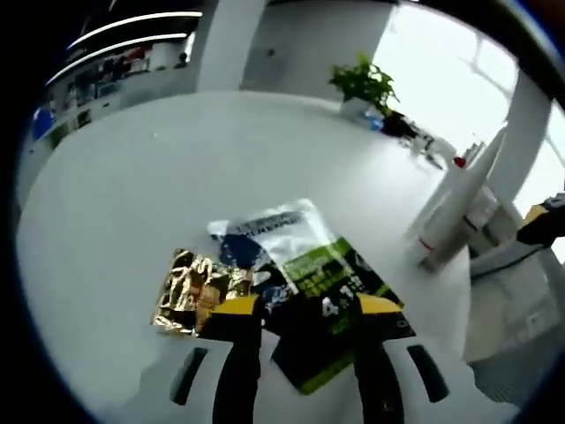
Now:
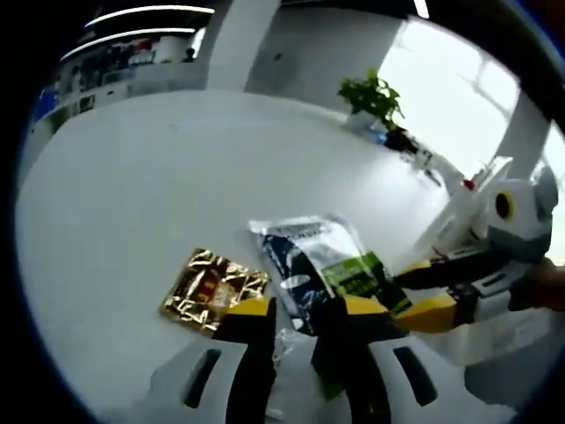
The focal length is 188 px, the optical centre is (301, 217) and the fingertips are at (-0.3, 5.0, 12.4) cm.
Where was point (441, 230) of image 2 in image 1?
[429, 217]
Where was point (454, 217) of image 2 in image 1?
[444, 202]
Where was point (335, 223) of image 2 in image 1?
[302, 211]
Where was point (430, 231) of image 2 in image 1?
[419, 219]
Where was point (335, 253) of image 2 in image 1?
[300, 245]
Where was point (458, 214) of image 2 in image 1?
[449, 197]
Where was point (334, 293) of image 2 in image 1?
[297, 288]
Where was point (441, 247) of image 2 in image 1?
[428, 238]
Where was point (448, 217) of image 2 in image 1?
[437, 202]
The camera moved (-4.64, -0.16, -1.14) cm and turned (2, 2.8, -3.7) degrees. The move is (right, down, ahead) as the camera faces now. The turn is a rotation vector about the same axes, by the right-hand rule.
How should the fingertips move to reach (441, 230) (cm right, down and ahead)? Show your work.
In image 1: (429, 217)
Lens distortion: too large to triangulate
Depth by eye ~ 19.2 cm
Right of the camera ~ 18.1 cm
Down from the camera ~ 1.7 cm
From the fingertips = (right, down, depth) - fingertips = (18.1, 1.7, 19.2) - (-0.3, 5.0, 12.4) = (18.4, -3.3, 6.8) cm
Is that point where the fingertips would close? no
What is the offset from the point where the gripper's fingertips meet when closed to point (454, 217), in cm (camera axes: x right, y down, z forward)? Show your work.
In image 1: (444, 202)
Lens distortion: too large to triangulate
Depth by eye ~ 17.4 cm
Right of the camera ~ 18.8 cm
Down from the camera ~ 0.1 cm
From the fingertips = (right, down, depth) - fingertips = (18.8, 0.1, 17.4) - (-0.3, 5.0, 12.4) = (19.1, -4.9, 5.0) cm
Is that point where the fingertips would close? no
